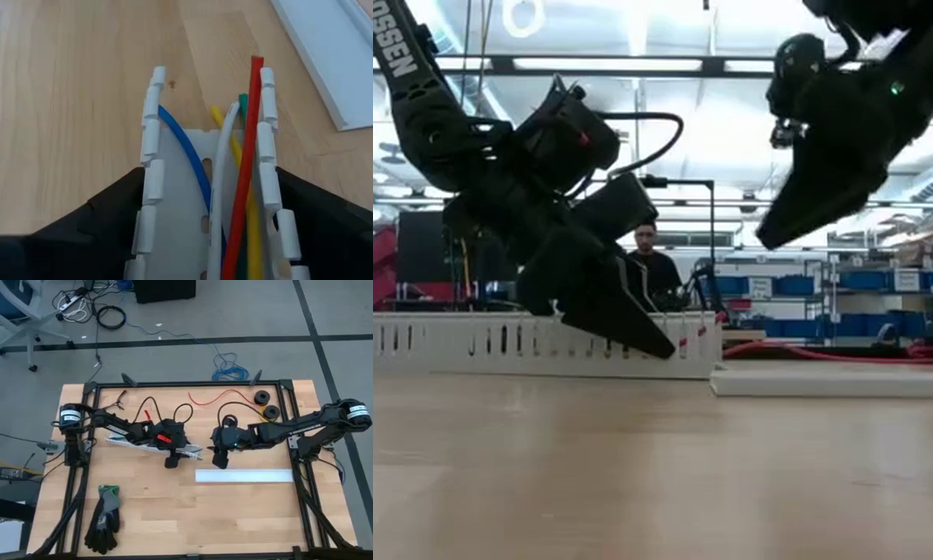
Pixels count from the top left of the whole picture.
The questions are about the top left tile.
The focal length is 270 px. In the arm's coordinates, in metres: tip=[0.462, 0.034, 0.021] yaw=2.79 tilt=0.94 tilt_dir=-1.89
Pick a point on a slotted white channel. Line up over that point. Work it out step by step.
Slotted white channel: pixel (155, 188)
Going straight down, the gripper lands at: (210, 190)
Gap right in the picture ≈ -0.019 m
Gap up in the picture ≈ -0.013 m
Picture right, in the arm's axes = (cos(yaw), sin(yaw)) = (cos(2.79), sin(2.79)) = (-0.939, 0.344)
Picture up, in the arm's axes = (-sin(yaw), cos(yaw)) = (-0.344, -0.939)
Move = gap right × picture right + gap up × picture up = -0.019 × (-0.939, 0.344) + (-0.013) × (-0.344, -0.939) = (0.022, 0.006) m
Target = tip + move = (0.462, 0.034) + (0.022, 0.006) = (0.484, 0.040) m
Distance to move = √(0.022² + 0.006²) = 0.023 m
Lined up before moving (within 0.02 m)? 0.023 ≥ 0.02, so no
